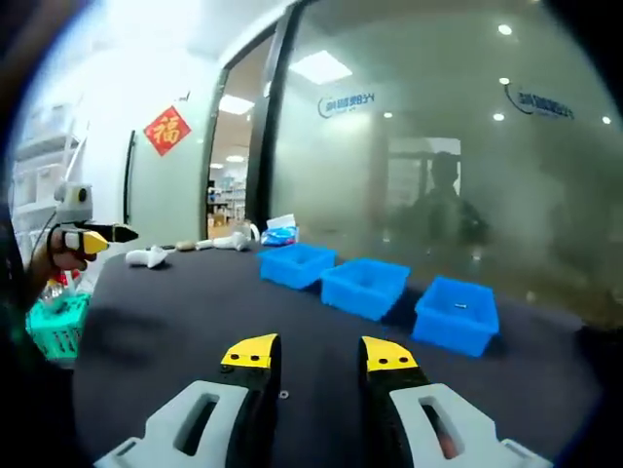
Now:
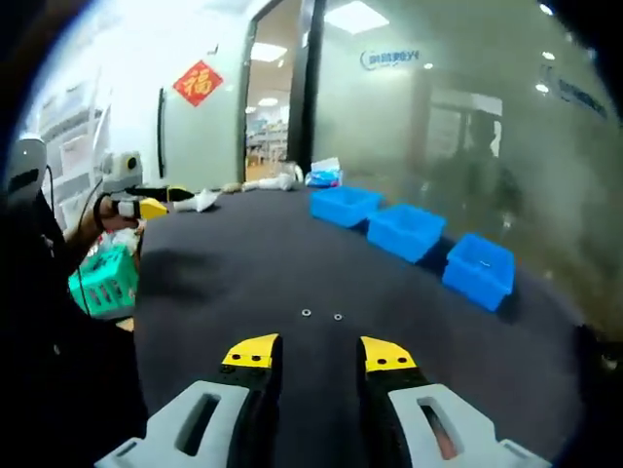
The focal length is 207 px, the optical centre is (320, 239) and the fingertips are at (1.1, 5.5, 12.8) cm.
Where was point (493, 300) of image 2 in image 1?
[476, 346]
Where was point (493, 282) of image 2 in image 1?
[473, 324]
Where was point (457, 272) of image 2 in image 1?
[429, 323]
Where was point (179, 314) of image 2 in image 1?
[120, 376]
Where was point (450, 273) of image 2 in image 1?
[421, 326]
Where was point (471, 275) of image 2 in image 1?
[446, 323]
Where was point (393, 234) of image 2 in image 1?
[352, 292]
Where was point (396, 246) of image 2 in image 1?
[356, 305]
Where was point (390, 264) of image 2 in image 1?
[349, 327]
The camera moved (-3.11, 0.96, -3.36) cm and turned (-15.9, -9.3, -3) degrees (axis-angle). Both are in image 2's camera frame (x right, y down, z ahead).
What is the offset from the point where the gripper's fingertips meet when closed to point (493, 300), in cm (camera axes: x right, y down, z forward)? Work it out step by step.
Match in image 1: (476, 346)
Lens distortion: too large to triangulate
Depth by eye ≈ 21.7 cm
Right of the camera ≈ 25.7 cm
Down from the camera ≈ 9.0 cm
Offset = (right, down, depth) - fingertips = (25.7, 9.0, 21.7) - (1.1, 5.5, 12.8) = (24.6, 3.5, 8.9) cm
Between the fingers? no
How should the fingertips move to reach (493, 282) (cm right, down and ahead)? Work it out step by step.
Match in image 1: (473, 324)
Lens distortion: too large to triangulate
Depth by eye ≈ 21.4 cm
Right of the camera ≈ 24.7 cm
Down from the camera ≈ 6.0 cm
Offset = (right, down, depth) - fingertips = (24.7, 6.0, 21.4) - (1.1, 5.5, 12.8) = (23.6, 0.5, 8.6) cm
Between the fingers? no
